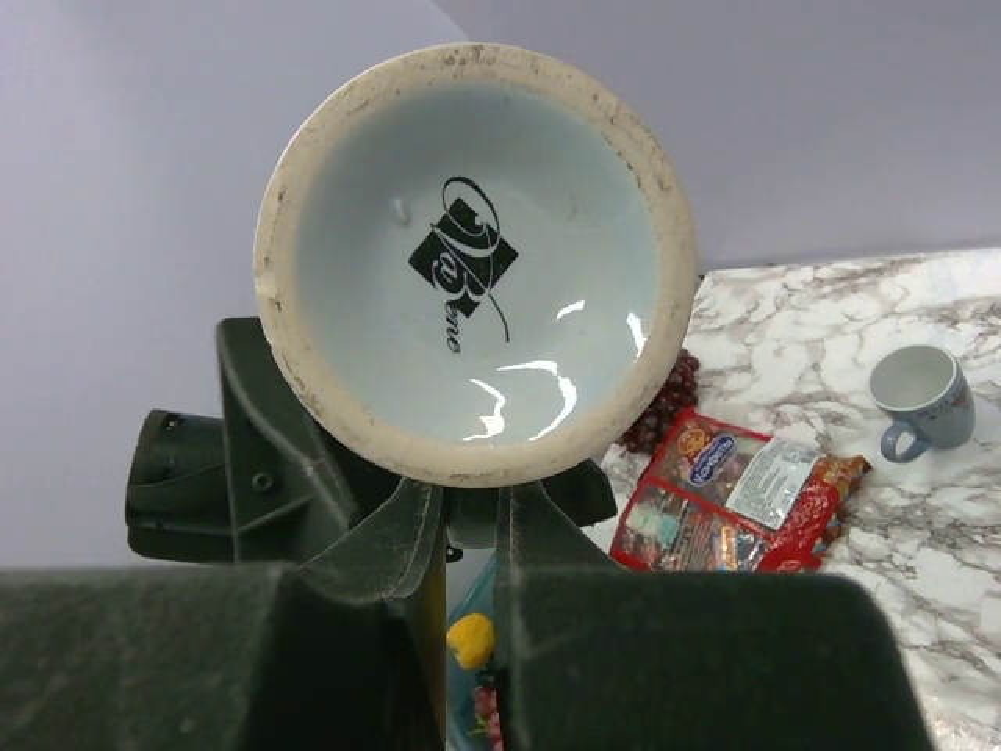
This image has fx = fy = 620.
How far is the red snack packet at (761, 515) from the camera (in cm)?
67.2
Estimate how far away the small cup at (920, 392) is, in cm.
54.6
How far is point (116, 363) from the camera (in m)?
0.619
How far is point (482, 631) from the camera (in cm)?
74.8
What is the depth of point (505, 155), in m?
0.093
